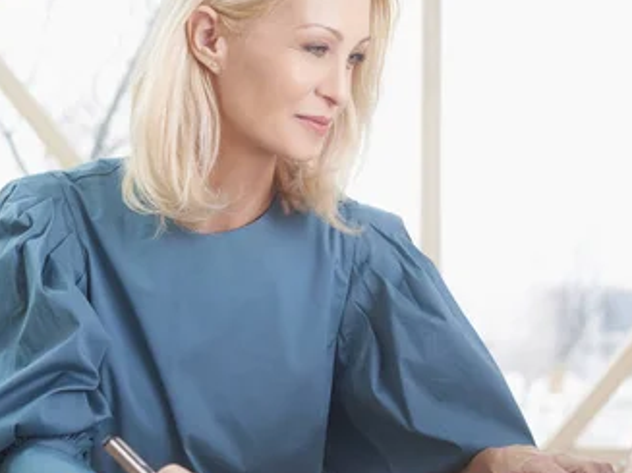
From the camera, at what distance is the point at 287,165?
2.08m

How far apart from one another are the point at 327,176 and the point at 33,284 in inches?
19.7

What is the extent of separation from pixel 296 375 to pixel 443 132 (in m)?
2.71

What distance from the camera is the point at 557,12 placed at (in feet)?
15.4

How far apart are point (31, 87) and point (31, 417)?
3098 millimetres

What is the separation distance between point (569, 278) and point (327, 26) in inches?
115

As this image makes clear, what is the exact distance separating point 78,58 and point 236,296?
2.78 meters

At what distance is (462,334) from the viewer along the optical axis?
200cm

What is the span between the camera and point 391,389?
199cm

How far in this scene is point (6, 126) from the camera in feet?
15.0

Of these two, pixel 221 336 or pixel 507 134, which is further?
pixel 507 134

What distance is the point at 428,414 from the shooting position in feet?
6.36

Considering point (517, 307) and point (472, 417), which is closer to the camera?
point (472, 417)

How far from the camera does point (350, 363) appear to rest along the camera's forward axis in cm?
204

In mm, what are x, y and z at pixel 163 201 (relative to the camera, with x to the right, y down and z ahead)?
(-198, -45, 1923)

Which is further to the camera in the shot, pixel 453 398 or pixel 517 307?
pixel 517 307

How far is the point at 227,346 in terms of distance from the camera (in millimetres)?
1961

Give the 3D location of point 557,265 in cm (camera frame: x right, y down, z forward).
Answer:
(77, 9, 473)

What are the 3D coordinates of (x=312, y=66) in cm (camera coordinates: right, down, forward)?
(-1, -23, 198)

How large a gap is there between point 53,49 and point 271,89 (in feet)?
8.99

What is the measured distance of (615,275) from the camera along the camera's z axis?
476 centimetres
